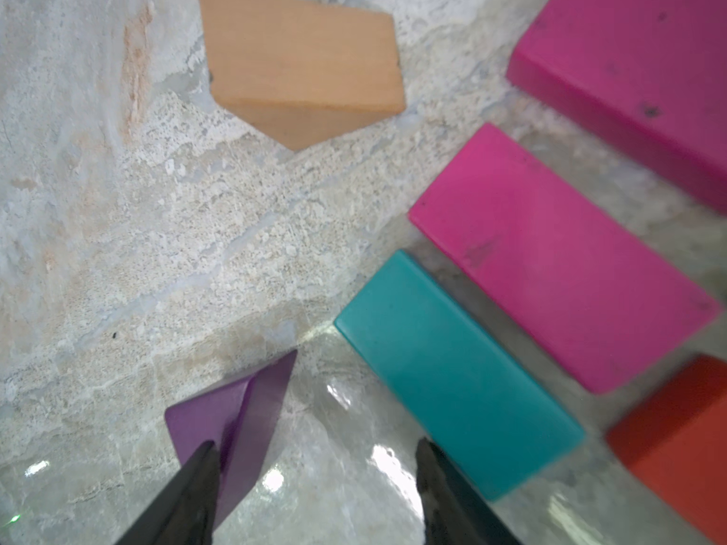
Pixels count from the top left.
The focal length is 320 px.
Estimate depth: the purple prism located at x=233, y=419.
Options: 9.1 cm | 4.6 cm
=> 9.1 cm
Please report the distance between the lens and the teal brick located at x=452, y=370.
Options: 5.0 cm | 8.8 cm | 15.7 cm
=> 8.8 cm
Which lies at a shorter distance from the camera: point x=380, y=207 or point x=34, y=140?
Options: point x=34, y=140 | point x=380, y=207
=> point x=380, y=207
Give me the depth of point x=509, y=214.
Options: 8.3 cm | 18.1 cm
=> 8.3 cm
